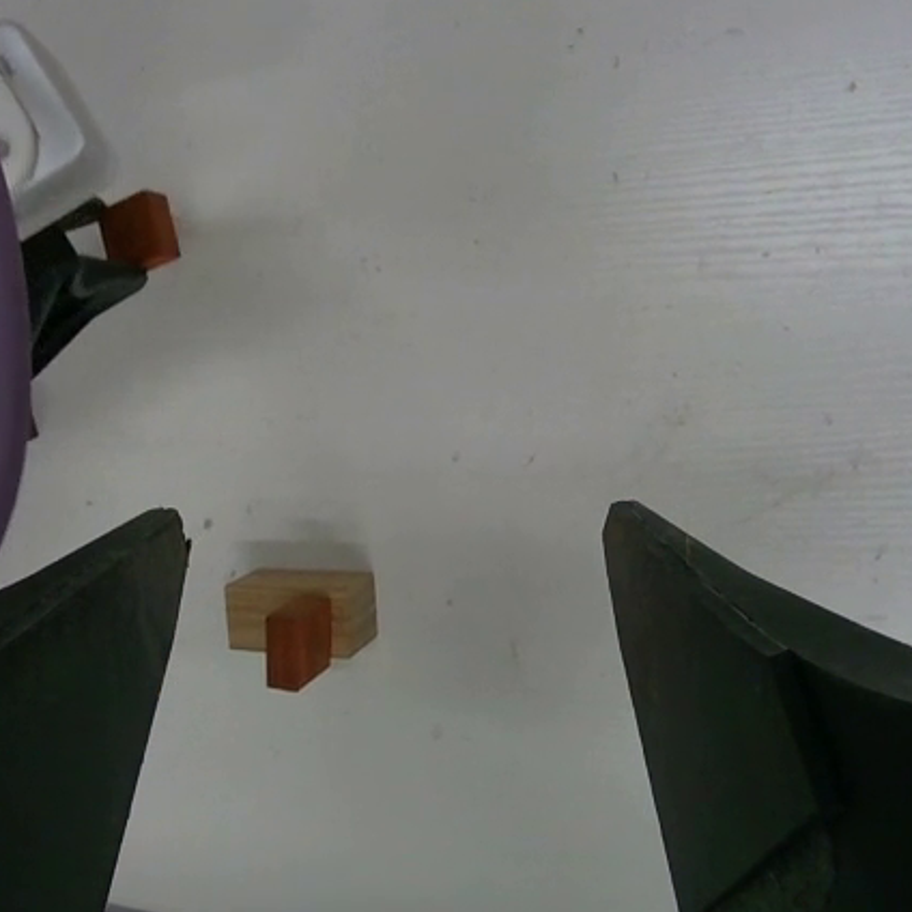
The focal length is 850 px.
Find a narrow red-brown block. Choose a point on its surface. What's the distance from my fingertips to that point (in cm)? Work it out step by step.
Where the fingertips would meet: pixel (393, 522), depth ≈ 14.9 cm
Narrow red-brown block: pixel (302, 622), depth ≈ 32.9 cm
Ahead = object depth - fingertip depth = 32.9 - 14.9 = 18.0 cm
Right of the fingertips ≈ -4.2 cm
Down from the fingertips ≈ 6.2 cm
Total distance = sqrt(ahead^2 + right^2 + down^2) = sqrt(18.0^2 + (-4.2)^2 + 6.2^2) = 19.5 cm
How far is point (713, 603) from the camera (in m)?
0.096
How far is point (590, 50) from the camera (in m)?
0.329
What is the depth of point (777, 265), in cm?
31.3
